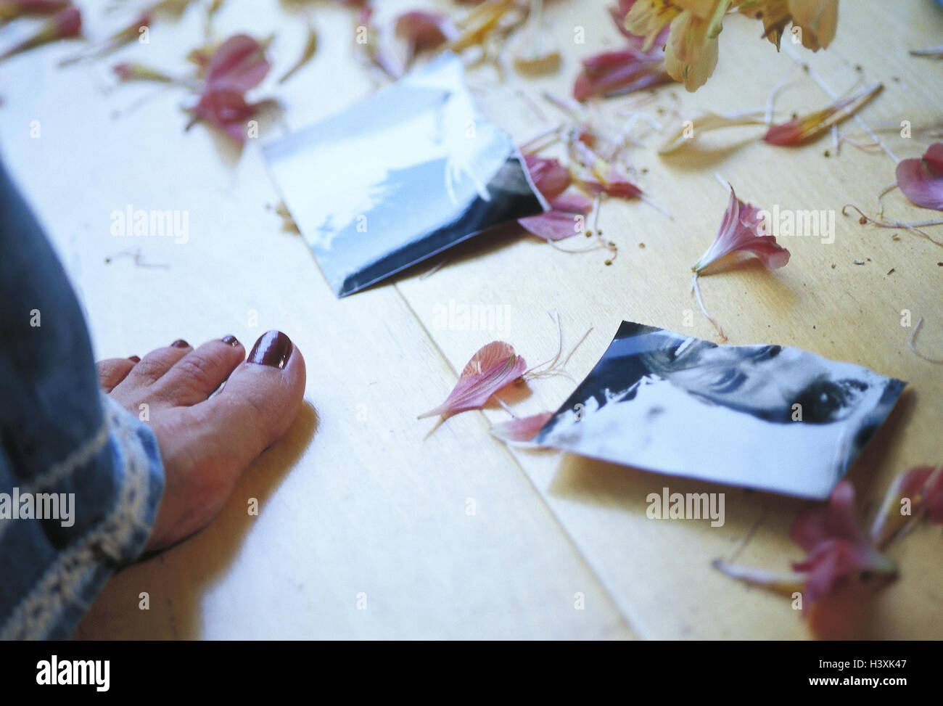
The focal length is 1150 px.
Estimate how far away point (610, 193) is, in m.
0.454
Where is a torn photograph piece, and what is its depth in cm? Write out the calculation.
Pixel: (723, 413)
Endpoints: (565, 404), (882, 421)
Span in pixels = sqrt((882 - 565)**2 + (421 - 404)**2) = 317 px
Real span ~ 10.0 cm
Depth = focal length * real span / span in pixels = 1150 * 10.0 / 317 = 36.3 cm
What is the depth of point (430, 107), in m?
0.486
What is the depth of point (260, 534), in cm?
36.8
